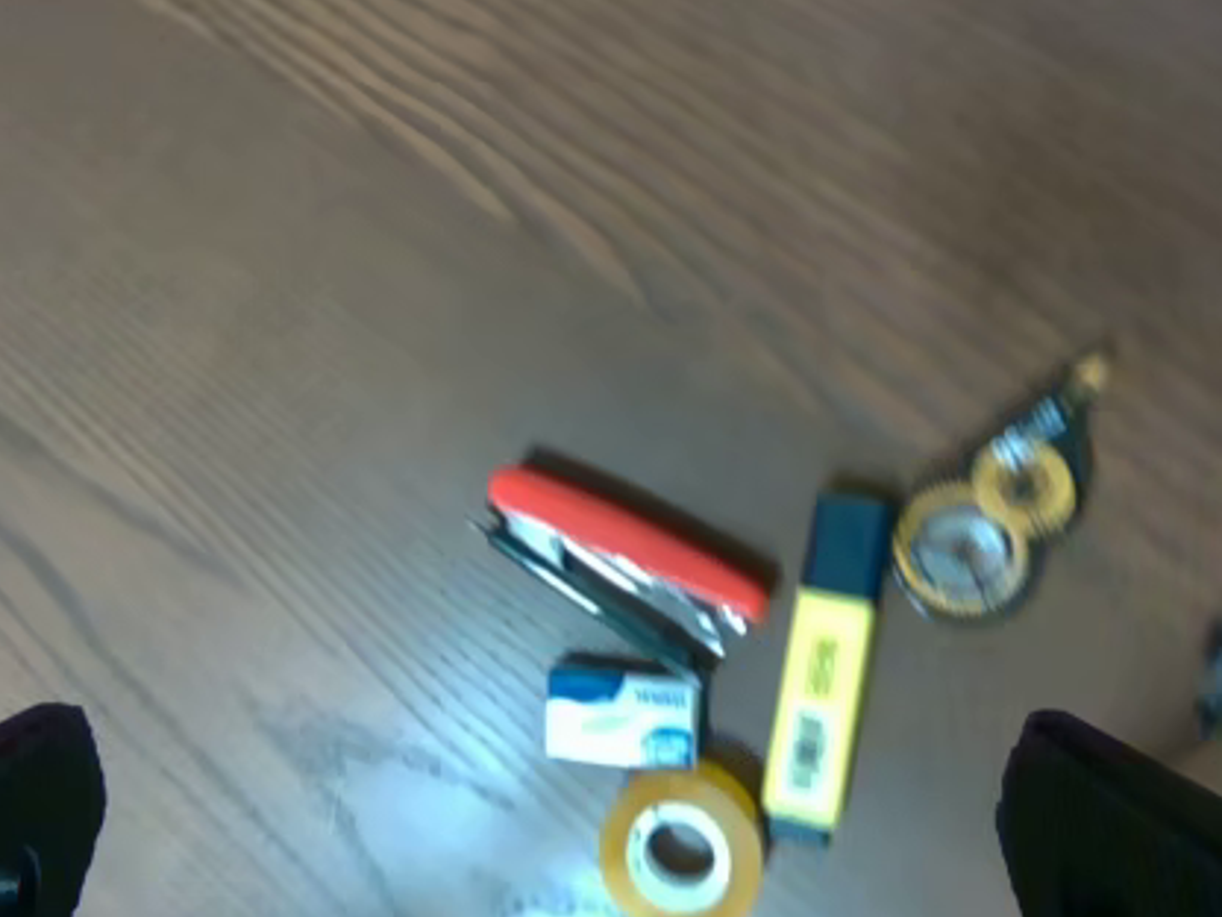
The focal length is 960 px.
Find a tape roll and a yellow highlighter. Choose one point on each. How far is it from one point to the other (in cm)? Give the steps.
Tape roll: pixel (682, 892), depth ≈ 31.9 cm
Yellow highlighter: pixel (850, 530), depth ≈ 31.2 cm
Offset in the image plane ≈ 13.3 cm
Depth offset = 31.9 − 31.2 = 0.7 cm
Distance = √(offset in the image plane² + depth offset²) = √(13.3² + 0.7²) = 13.3 cm
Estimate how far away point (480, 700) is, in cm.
35.9
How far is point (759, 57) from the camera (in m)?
0.340
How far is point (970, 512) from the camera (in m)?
0.309
